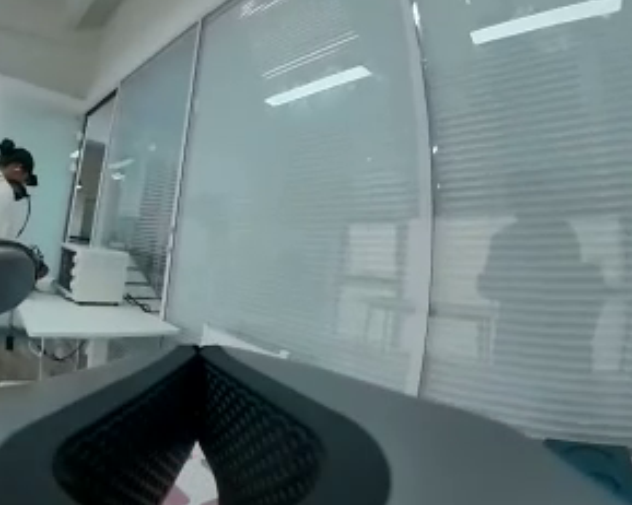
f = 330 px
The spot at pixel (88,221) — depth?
225 cm.

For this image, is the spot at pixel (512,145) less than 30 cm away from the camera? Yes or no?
No.

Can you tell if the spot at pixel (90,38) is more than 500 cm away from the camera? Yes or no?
No.

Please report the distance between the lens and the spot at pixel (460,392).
76 cm.

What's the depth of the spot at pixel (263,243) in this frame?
109 cm.

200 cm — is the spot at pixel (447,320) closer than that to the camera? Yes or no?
Yes.

